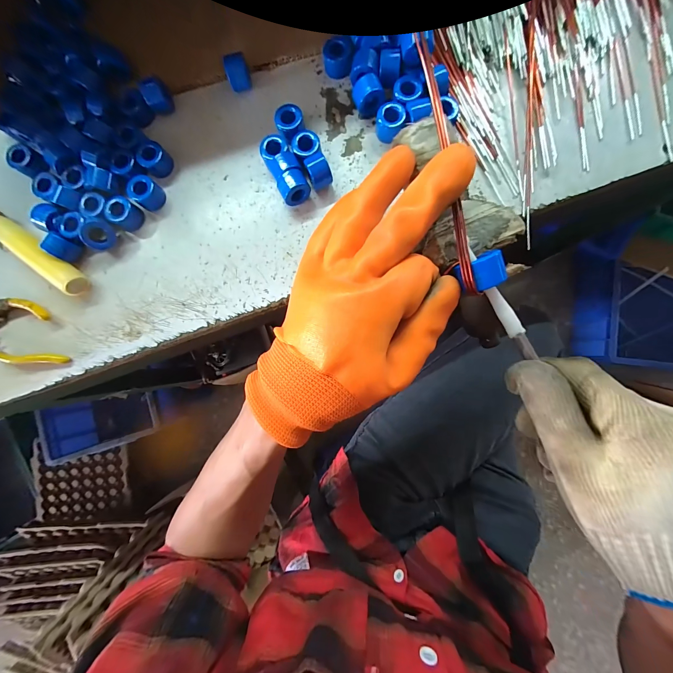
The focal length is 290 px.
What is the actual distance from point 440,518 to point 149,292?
0.441 m

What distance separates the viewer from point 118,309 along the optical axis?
0.288 m

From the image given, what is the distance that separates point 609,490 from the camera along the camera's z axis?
0.156m

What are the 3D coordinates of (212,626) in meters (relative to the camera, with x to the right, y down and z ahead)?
(-0.099, 0.231, 0.230)

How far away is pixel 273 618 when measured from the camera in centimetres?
26.1

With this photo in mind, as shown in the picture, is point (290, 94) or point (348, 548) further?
point (348, 548)

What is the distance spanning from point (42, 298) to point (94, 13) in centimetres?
31.0

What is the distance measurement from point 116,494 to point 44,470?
258 mm

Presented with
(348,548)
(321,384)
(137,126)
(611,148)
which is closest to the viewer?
(321,384)

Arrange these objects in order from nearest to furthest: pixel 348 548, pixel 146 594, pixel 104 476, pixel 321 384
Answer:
pixel 321 384 → pixel 146 594 → pixel 348 548 → pixel 104 476

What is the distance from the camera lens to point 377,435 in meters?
0.404

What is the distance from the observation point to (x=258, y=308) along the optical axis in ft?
0.908

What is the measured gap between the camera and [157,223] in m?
0.295

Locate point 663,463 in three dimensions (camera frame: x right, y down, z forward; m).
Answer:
(0.166, 0.064, 0.146)

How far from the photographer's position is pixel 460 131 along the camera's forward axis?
27.6 centimetres

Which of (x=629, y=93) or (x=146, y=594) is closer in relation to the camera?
(x=146, y=594)

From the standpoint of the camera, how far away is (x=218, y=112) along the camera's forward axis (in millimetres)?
305

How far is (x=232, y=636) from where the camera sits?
24.0cm

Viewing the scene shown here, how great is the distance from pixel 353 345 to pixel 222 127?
11.61 inches

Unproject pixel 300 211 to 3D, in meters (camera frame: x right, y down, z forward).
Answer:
(-0.036, -0.123, 0.284)

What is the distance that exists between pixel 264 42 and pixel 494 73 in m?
0.238

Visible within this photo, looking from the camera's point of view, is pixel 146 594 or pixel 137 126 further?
pixel 137 126

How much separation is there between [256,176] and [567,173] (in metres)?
0.296
